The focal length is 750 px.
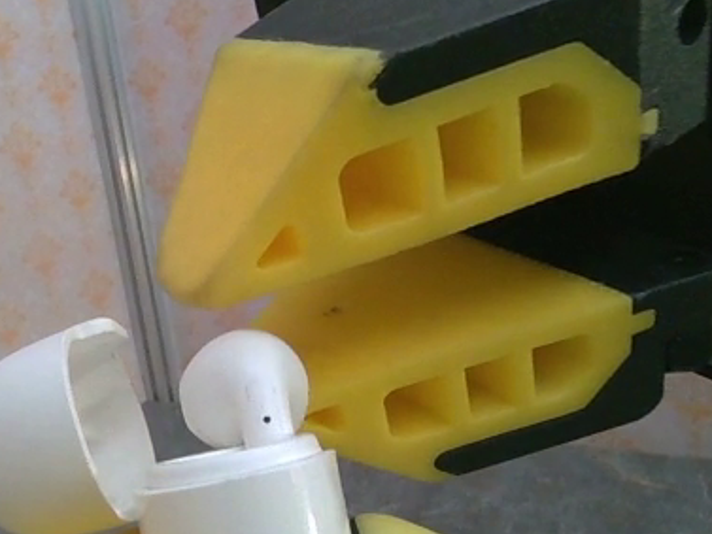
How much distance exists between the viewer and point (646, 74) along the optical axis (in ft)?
0.32

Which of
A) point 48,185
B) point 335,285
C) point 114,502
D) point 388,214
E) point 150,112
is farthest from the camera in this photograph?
point 150,112

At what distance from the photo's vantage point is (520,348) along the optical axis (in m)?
0.11

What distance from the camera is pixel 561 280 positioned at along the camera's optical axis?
11.8 centimetres

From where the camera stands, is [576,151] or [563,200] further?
[563,200]

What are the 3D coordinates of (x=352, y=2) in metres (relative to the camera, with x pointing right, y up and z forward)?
(-0.001, 0.037, 0.106)

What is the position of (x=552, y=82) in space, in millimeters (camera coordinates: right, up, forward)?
(23, 22, 92)

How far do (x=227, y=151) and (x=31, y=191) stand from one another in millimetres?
796

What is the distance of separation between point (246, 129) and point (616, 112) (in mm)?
46

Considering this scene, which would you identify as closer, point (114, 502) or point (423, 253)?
point (114, 502)

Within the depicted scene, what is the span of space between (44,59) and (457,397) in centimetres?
85.0

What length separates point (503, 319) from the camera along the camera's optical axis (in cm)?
11.1

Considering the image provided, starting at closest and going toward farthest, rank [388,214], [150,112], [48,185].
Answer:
1. [388,214]
2. [48,185]
3. [150,112]

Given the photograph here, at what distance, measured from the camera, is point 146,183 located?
92.3 cm

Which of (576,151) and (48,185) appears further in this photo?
(48,185)

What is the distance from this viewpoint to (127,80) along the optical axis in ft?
2.94

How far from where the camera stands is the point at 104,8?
0.88m

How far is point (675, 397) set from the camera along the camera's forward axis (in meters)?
0.73

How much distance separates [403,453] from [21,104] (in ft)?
2.66

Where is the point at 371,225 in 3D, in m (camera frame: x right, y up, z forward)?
(0.002, 0.005, 0.095)

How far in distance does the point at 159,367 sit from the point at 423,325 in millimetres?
898

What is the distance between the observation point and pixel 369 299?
0.12 metres
